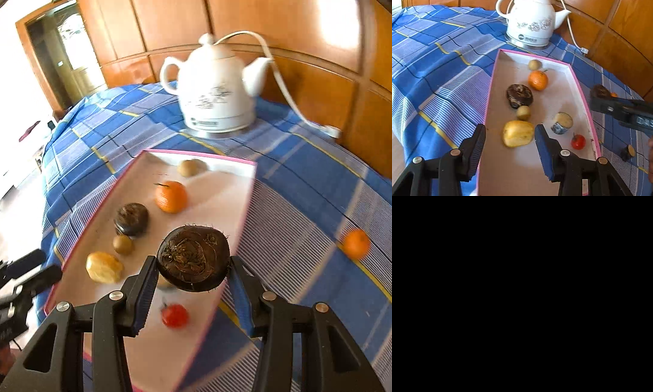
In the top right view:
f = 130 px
In this photo, of the pink-rimmed white tray at (x=561, y=86) and the yellow fruit at (x=518, y=133), the more distant one is the pink-rimmed white tray.
Of the pair the white kettle at (x=532, y=20) and the dark brown fruit at (x=519, y=95), the one farther out is the white kettle.
The z-distance from the camera to the red tomato at (x=578, y=142) is 18.2 cm.
To fit around the dark brown fruit at (x=519, y=95), the fingers should spread 4.5 cm.
